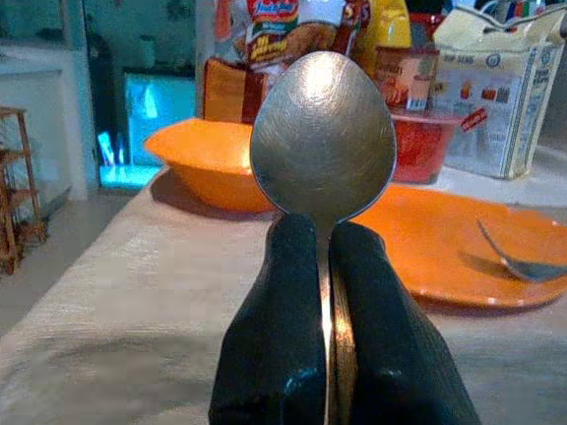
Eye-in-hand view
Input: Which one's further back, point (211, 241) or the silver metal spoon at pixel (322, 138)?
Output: Point (211, 241) is farther.
